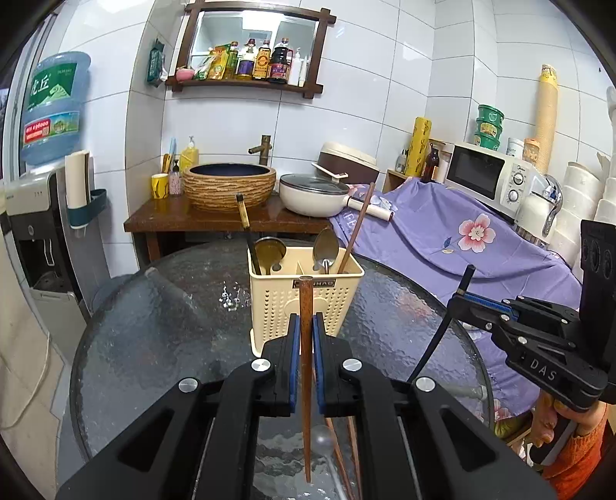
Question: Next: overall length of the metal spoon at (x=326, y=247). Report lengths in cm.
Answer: 6.1 centimeters.

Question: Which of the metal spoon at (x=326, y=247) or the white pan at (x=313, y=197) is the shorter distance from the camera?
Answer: The metal spoon.

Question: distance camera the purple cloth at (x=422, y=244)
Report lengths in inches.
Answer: 33.3 inches.

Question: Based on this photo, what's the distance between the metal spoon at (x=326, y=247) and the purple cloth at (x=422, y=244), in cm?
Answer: 66.6 centimeters.

